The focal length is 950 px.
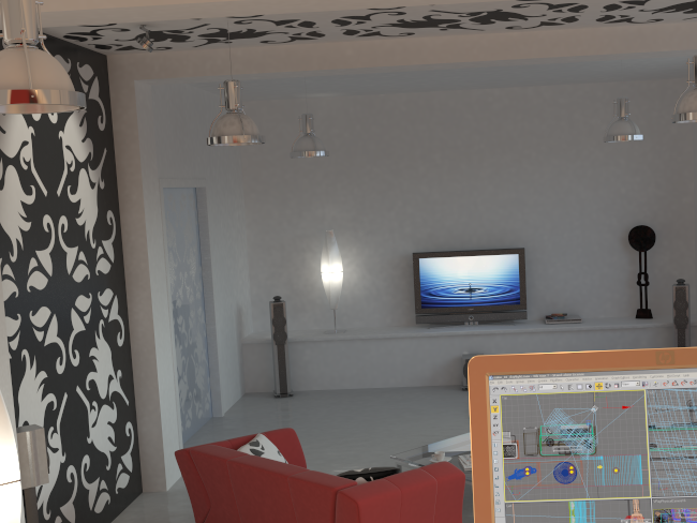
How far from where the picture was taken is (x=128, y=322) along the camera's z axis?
7.74 m

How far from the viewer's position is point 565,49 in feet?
23.5

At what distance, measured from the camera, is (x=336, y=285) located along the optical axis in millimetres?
11526

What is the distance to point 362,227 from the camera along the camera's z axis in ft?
38.7

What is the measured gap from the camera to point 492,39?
7.23 metres

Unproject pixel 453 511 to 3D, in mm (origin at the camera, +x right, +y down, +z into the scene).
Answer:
(637, 1527, 5727)

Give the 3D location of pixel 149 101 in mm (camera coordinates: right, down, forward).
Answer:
(-1610, -1301, 7922)

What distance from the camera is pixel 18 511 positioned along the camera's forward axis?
4719mm

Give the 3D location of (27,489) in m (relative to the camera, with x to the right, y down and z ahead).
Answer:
(-1.82, 1.30, 5.53)

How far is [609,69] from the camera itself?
9.90 meters

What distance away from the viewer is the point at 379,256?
1180 cm

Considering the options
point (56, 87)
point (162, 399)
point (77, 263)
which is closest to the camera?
point (56, 87)

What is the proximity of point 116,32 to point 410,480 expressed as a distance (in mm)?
3577

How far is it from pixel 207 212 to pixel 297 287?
2129mm

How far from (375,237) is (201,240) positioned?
2.46 m

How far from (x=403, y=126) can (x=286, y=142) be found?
4.75 ft

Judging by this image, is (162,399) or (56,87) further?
(162,399)

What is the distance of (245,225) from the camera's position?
1192 cm

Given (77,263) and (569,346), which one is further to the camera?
(569,346)

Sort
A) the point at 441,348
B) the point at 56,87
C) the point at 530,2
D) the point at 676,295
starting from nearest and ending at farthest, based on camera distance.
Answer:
the point at 56,87 < the point at 530,2 < the point at 676,295 < the point at 441,348

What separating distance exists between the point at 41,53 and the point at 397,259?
867 centimetres

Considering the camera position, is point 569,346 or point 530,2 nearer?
point 530,2

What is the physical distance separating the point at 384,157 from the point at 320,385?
2885 millimetres
